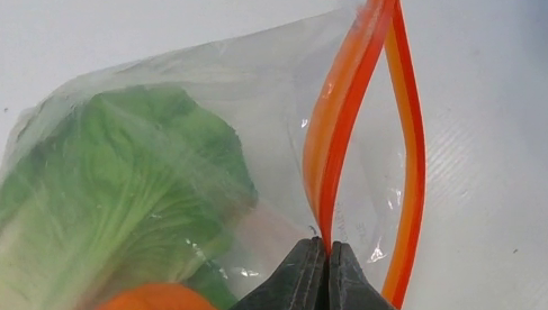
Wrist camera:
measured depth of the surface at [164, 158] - 32.2 cm
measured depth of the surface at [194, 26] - 42.7 cm
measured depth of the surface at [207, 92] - 37.6 cm
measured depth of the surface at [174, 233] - 30.6 cm
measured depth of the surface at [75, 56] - 41.2 cm
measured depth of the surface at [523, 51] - 41.8 cm
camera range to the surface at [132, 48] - 41.6 cm
